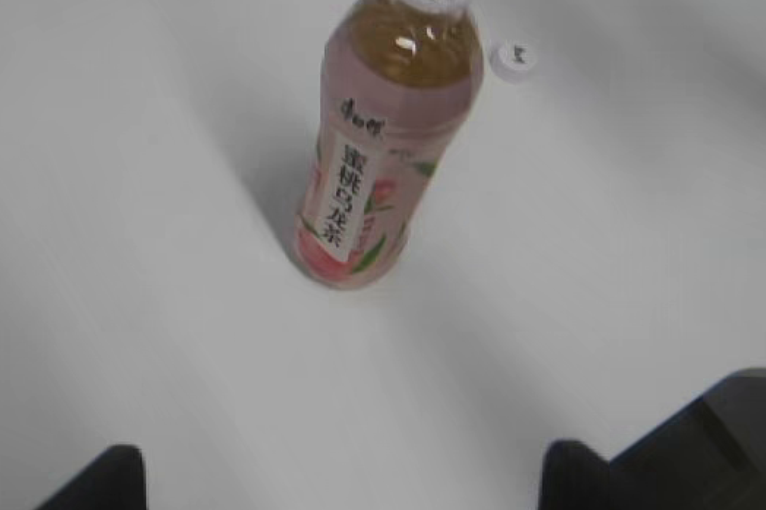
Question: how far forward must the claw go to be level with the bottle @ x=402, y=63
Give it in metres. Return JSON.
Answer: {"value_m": 0.170}

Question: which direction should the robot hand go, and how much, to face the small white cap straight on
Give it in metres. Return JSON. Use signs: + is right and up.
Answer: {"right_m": 0.119, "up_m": 0.039}

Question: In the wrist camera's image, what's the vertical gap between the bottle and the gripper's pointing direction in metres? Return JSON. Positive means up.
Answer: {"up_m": 0.054}

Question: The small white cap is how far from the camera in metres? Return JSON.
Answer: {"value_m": 0.489}

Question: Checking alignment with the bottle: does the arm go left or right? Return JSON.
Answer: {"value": "right"}

